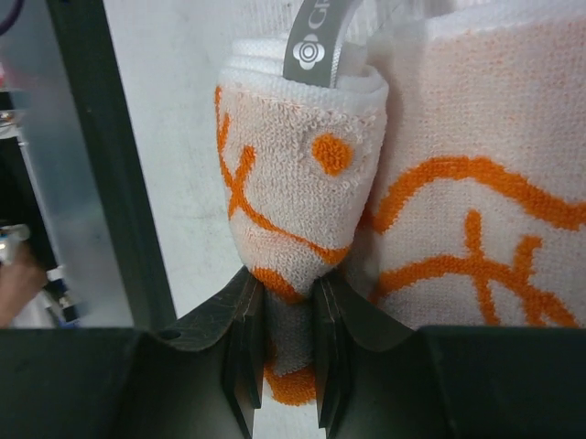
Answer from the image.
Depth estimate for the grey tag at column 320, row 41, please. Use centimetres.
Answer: About 8.6 cm.
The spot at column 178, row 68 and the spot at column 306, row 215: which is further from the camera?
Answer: The spot at column 178, row 68.
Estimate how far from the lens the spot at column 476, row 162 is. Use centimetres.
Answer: About 9.7 cm.
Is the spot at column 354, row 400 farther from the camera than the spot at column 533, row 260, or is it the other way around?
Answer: The spot at column 533, row 260.
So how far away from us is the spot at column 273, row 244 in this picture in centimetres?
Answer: About 10.7 cm.
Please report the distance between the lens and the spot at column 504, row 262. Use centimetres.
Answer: About 10.1 cm.
